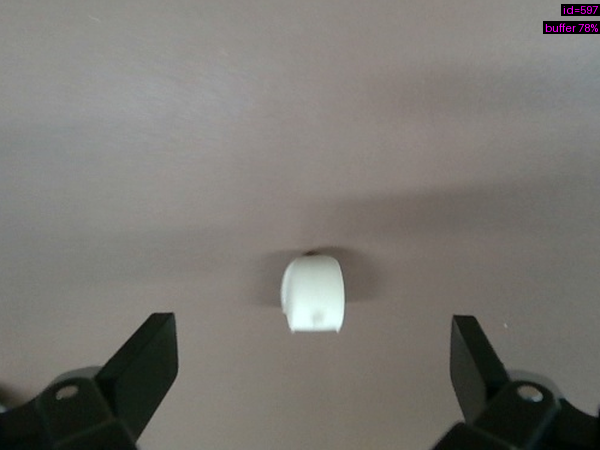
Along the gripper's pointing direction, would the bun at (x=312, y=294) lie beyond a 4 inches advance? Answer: yes
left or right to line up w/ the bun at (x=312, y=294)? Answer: left
